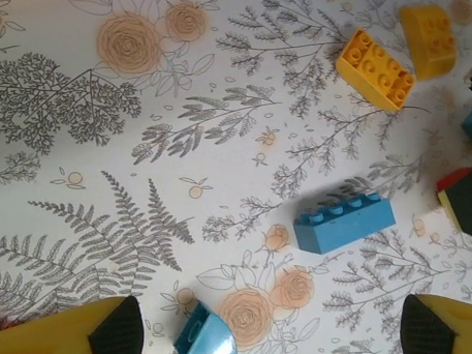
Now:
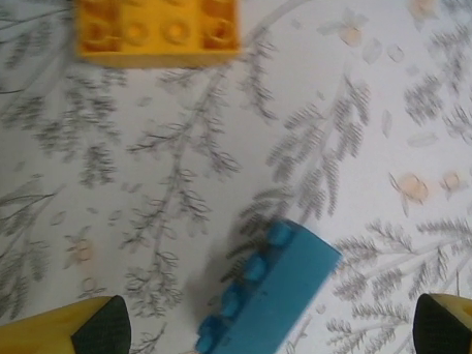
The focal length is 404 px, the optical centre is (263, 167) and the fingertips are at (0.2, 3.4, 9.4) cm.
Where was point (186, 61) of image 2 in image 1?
[371, 96]
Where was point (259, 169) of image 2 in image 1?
[365, 166]
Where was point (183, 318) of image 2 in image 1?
[289, 208]
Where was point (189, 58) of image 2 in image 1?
[376, 95]
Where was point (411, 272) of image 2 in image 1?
[396, 266]
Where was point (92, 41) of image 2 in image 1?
[351, 56]
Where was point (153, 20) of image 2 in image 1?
[378, 68]
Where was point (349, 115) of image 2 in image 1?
[413, 173]
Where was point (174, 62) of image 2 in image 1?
[365, 92]
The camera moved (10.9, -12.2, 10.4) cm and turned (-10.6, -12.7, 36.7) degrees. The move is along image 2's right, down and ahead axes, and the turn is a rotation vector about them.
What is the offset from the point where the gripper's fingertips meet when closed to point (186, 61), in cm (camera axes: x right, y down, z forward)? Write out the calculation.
Match in image 1: (371, 96)
Lens distortion: small
Corrected for the turn = (371, 96) rotated by (10.6, 12.7, -36.7) degrees = (378, -78)
Parallax in x = 378 - 186 = 192 px
Pixels from centre = 378 - 263 = 115 px
Depth = (focal length * move right - pixels from centre * move ahead) / parallax = (404 * 10.9 - 115 * 10.4) / 192 = (4403.6 - 1196) / 192 = 3207.6 / 192 = 16.7 cm
Right of the camera = (x - centre x) * depth / focal length = (186 - 263) * 16.7 / 404 = -3.2 cm
Down from the camera = (y - centre y) * depth / focal length = (61 - 167) * 16.7 / 404 = -4.4 cm
From the fingertips = (right, down, depth) - fingertips = (-3.2, -4.4, 16.7) - (0.2, 3.4, 9.4) = (-3.4, -7.8, 7.3) cm
Would the fingertips close on that exact spot? no
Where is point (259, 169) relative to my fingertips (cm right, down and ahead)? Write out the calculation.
Match in image 1: (365, 166)
Lens distortion: small
Corrected for the turn = (365, 166) rotated by (10.6, 12.7, -36.7) degrees = (418, -7)
Parallax in y = -7 - 169 = -176 px
Pixels from centre = -7 - 167 = -174 px
Depth = (focal length * move down - pixels from centre * move ahead) / parallax = (404 * (-12.2) - (-174) * 10.4) / (-176) = (-4928.8 - (-1809.6)) / (-176) = -3119.2 / (-176) = 17.7 cm
Right of the camera = (x - centre x) * depth / focal length = (259 - 263) * 17.7 / 404 = -0.2 cm
Down from the camera = (y - centre y) * depth / focal length = (169 - 167) * 17.7 / 404 = 0.1 cm
From the fingertips = (right, down, depth) - fingertips = (-0.2, 0.1, 17.7) - (0.2, 3.4, 9.4) = (-0.4, -3.3, 8.3) cm
Would the fingertips close on that exact spot? no
